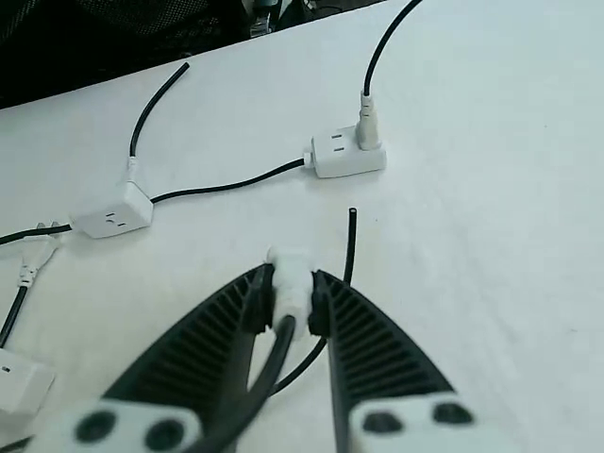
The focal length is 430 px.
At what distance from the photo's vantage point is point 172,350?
0.094 metres

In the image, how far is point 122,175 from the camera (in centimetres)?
34.5

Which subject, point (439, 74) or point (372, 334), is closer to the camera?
point (372, 334)

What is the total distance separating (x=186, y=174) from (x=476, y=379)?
238 millimetres

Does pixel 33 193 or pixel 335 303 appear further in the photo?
pixel 33 193

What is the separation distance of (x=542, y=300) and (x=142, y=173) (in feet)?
0.943

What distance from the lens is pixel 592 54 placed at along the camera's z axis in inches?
11.82

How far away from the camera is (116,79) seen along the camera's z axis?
412 millimetres

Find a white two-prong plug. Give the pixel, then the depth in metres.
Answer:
[288, 293], 0.122 metres

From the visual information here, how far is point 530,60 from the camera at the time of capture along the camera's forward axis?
0.310 m

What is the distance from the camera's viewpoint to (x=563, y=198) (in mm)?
251

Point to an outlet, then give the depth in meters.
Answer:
[346,155], 0.281 meters

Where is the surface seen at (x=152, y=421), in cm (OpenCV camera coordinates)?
(-2.5, 3.4, 7.3)

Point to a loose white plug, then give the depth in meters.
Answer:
[34, 255], 0.318 meters

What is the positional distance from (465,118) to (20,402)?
12.81 inches

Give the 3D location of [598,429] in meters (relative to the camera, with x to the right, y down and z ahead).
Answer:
(0.137, 0.095, 0.192)

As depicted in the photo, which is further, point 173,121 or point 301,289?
point 173,121

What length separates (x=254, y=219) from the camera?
0.293 m

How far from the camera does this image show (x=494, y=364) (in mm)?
216

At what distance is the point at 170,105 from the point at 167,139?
0.040m
